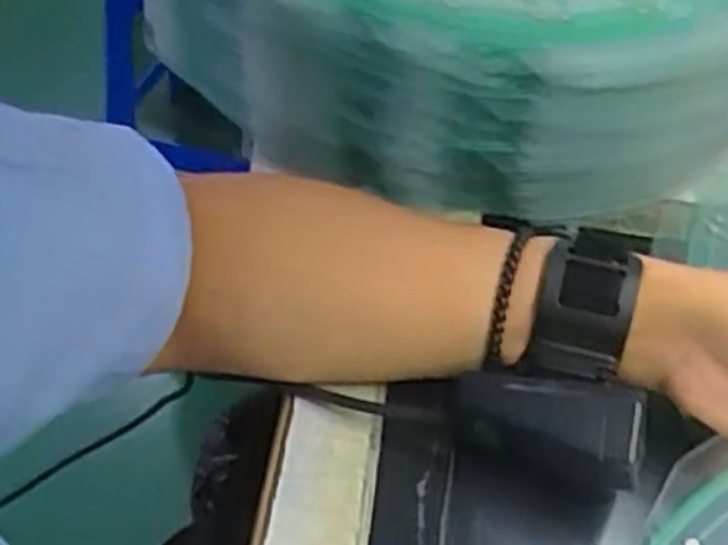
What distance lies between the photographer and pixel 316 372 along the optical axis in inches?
14.48

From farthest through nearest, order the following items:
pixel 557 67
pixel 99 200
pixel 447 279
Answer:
pixel 557 67 > pixel 447 279 > pixel 99 200

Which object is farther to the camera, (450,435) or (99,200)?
(450,435)

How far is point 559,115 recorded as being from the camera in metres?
0.399

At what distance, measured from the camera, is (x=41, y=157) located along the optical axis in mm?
315

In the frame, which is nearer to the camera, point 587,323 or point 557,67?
point 587,323

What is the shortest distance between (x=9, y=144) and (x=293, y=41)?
0.458ft

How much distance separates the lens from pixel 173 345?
1.233ft

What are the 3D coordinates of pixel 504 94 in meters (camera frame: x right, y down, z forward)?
(0.063, -0.079, 0.393)

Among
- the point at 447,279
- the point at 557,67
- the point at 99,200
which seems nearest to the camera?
the point at 99,200

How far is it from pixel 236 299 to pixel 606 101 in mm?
186

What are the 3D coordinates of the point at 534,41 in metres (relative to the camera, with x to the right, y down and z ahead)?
(0.074, -0.100, 0.382)

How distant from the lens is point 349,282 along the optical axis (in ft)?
1.143

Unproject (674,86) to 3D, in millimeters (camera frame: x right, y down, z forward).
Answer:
(143, -86, 402)

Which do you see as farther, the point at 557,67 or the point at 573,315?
the point at 557,67

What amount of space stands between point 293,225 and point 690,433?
6.94 inches

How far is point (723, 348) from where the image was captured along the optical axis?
0.330 meters

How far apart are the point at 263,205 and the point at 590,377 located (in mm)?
141

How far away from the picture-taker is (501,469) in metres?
0.358

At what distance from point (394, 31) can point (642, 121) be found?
124 mm

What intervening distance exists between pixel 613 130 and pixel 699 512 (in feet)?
0.582

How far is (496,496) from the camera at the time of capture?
354mm

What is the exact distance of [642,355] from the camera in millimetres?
335
